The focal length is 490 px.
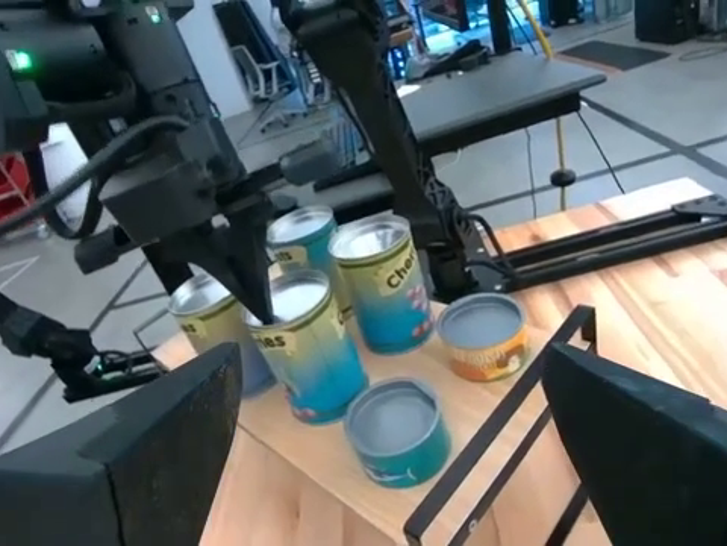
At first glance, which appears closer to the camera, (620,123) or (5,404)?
(5,404)

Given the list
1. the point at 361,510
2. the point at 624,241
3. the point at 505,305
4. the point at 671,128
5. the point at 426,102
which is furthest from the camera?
the point at 671,128

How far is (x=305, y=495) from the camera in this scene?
19.68 inches

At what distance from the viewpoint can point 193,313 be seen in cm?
38.3

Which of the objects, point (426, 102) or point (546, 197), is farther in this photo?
point (546, 197)

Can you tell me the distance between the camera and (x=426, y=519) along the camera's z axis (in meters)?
0.28

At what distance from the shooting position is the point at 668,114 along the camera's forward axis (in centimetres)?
315.1

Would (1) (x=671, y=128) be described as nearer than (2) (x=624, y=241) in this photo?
No

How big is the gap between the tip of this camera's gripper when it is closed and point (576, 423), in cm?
3.7

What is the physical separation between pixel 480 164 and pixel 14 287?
3.92 meters

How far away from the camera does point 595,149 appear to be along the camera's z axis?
3032 millimetres

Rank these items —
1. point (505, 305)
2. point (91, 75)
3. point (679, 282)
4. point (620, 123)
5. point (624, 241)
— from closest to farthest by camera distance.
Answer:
point (91, 75)
point (505, 305)
point (679, 282)
point (624, 241)
point (620, 123)

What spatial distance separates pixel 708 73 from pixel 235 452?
4.21m

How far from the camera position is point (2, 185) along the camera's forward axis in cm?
453.2

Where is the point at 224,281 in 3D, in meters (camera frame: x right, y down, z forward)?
(-0.091, 0.005, 0.322)

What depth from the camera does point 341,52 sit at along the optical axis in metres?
0.48

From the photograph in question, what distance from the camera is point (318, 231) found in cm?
44.1

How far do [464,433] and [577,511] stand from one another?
16.4cm

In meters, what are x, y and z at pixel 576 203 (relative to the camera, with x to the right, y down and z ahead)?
(1.096, -0.356, 2.555)

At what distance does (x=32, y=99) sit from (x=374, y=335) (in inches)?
11.17

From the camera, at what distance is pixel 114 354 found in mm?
812

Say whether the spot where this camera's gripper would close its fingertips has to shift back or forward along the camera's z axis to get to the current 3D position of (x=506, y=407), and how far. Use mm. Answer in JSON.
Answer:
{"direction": "forward", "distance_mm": 181}

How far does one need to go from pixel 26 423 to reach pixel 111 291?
4.134 feet

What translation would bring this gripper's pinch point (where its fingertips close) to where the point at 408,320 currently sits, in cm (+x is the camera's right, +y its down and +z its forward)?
(2.8, 2.0, 29.4)

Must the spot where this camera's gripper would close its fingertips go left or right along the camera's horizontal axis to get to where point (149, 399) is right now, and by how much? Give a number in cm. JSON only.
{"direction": "left", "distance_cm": 4.1}

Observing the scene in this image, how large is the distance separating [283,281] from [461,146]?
69.5 centimetres

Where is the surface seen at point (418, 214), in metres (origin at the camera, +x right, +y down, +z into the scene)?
(0.067, -0.071, 0.603)
